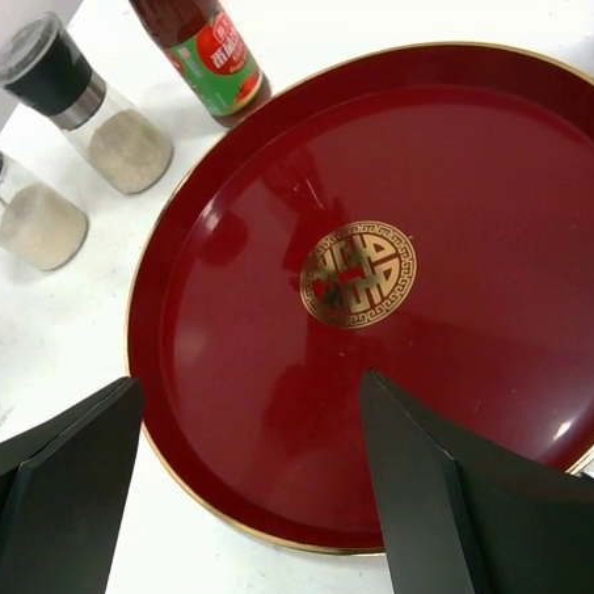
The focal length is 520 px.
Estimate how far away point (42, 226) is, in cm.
41.6
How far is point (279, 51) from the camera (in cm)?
42.5
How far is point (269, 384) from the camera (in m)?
0.299
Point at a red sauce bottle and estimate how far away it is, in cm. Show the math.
Position in the image: (193, 32)
Opposite edges: (175, 67), (232, 25)
Apparent size = sqrt((232 - 175)^2 + (67 - 25)^2) = 71 px
Actual size ≈ 4.9 cm
Distance from the camera = focal length * actual size / apparent size = 520 * 4.9 / 71 = 35.9 cm
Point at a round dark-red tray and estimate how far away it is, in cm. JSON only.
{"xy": [446, 217], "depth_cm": 28.8}
